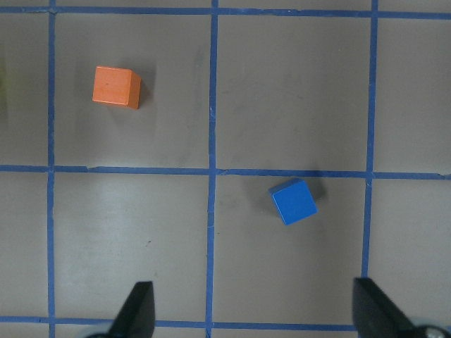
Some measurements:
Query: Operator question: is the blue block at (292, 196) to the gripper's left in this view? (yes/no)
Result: no
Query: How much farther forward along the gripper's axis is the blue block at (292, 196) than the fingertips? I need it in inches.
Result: 11.4 inches
